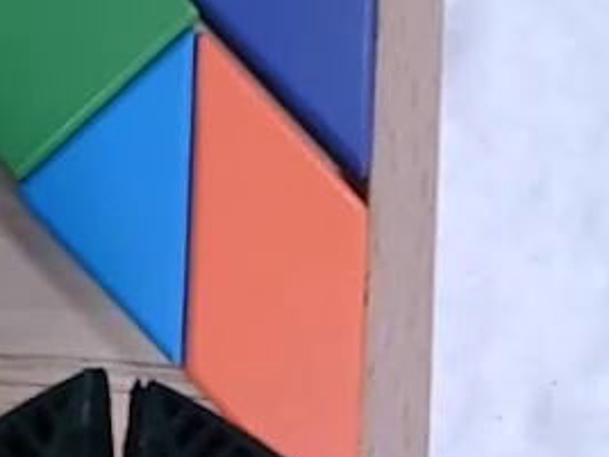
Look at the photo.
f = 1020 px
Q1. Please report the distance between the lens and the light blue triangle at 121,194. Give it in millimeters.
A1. 139 mm

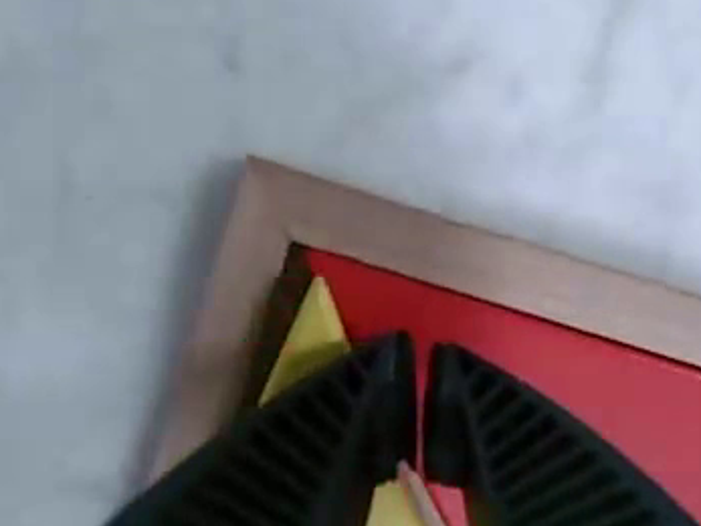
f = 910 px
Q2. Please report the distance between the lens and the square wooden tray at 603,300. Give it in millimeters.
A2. 128 mm

